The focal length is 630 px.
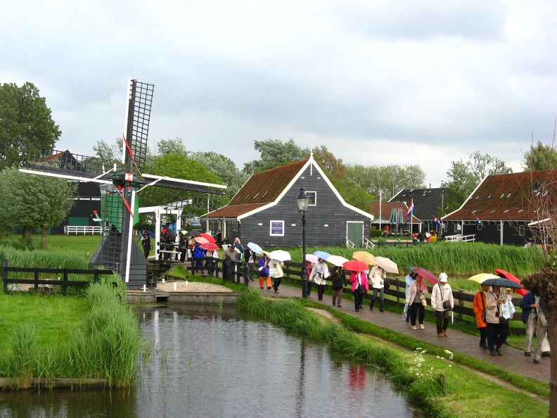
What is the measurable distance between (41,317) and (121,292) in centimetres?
373

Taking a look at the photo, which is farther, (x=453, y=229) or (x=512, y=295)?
(x=453, y=229)

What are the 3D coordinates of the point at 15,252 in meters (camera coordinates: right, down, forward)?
(-10.47, 1.72, 24.92)

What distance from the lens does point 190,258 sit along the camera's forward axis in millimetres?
30219

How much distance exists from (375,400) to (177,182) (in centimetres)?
1858

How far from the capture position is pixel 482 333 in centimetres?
1391

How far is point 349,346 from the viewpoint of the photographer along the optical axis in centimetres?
1483

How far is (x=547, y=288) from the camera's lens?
791 centimetres

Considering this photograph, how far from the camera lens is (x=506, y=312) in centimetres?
1344

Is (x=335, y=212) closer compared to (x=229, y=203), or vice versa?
(x=335, y=212)

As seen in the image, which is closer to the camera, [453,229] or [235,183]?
[453,229]

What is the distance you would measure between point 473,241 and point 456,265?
19.0 metres

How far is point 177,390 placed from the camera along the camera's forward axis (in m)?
11.5

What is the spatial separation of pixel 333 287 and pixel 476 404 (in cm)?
974

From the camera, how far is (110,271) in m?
20.5

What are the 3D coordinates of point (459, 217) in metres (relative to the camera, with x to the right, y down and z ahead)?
(15.10, 0.73, 52.25)

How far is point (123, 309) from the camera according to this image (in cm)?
1416

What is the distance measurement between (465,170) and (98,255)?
56.6 meters

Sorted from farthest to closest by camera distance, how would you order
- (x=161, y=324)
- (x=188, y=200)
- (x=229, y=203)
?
(x=229, y=203) > (x=188, y=200) > (x=161, y=324)

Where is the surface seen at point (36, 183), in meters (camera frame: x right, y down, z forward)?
(-15.46, -1.64, 40.09)

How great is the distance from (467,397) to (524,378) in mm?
1649

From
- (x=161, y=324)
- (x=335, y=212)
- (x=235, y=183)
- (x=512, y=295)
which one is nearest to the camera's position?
(x=161, y=324)

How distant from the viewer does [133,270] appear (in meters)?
23.5
